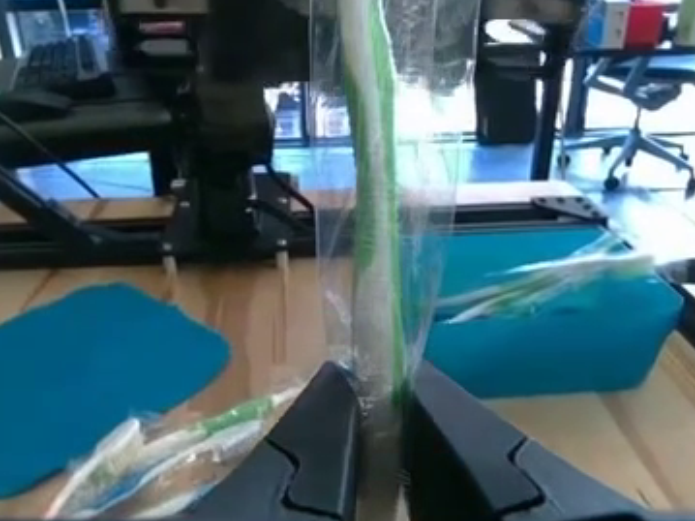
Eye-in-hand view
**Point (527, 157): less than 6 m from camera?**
yes

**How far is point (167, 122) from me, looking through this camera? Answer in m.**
Looking through the camera, point (167, 122) is about 0.857 m away.

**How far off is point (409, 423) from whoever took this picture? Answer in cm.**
Point (409, 423) appears at a camera distance of 8.6 cm.

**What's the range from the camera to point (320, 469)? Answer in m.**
From where the picture was taken, point (320, 469) is about 0.066 m away.

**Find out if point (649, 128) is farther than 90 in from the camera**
yes

